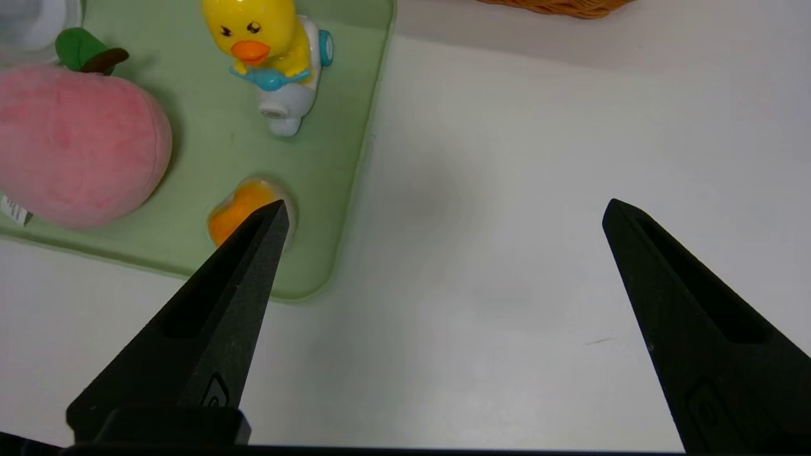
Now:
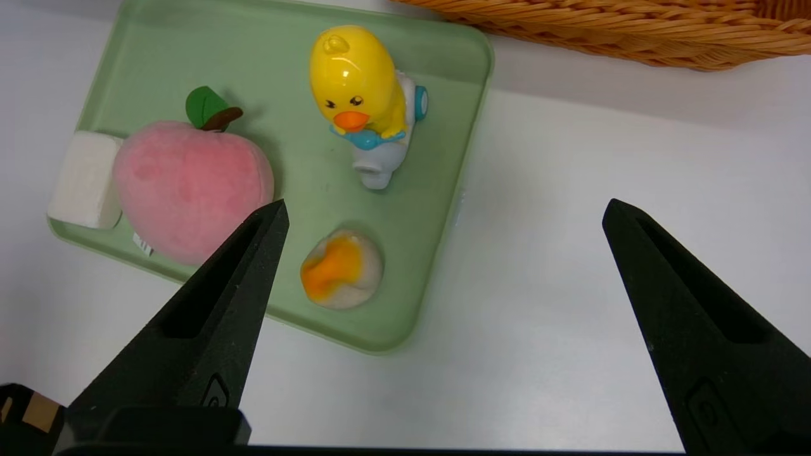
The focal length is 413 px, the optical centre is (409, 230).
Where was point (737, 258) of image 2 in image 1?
[618, 183]
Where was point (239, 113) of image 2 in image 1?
[125, 55]
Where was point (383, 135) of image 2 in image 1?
[286, 74]
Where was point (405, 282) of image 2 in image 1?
[321, 228]
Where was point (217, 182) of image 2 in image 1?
[101, 126]
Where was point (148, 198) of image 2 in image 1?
[14, 145]
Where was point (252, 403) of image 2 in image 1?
hidden
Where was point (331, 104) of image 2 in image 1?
[226, 31]
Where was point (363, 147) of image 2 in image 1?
[267, 87]
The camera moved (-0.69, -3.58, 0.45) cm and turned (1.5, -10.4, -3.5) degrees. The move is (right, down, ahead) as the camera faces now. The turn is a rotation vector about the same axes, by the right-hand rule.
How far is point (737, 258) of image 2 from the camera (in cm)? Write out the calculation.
In image 1: (618, 183)
Lens distortion: small
Corrected for the turn = (618, 183) rotated by (-1.5, 10.4, 3.5) degrees = (725, 206)
Disparity in y = 206 - 258 = -52 px
Pixels from centre = 206 - 230 = -24 px
Depth = (focal length * move down - pixels from centre * move ahead) / disparity = (413 * (-3.58) - (-24) * 0.45) / (-52) = (-1478.54 - (-10.8)) / (-52) = -1467.74 / (-52) = 28.2 cm
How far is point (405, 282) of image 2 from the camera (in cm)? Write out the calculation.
In image 1: (321, 228)
Lens distortion: small
Corrected for the turn = (321, 228) rotated by (-1.5, 10.4, 3.5) degrees = (397, 236)
Disparity in y = 236 - 282 = -46 px
Pixels from centre = 236 - 230 = 6 px
Depth = (focal length * move down - pixels from centre * move ahead) / disparity = (413 * (-3.58) - 6 * 0.45) / (-46) = (-1478.54 - 2.7) / (-46) = -1481.24 / (-46) = 32.2 cm
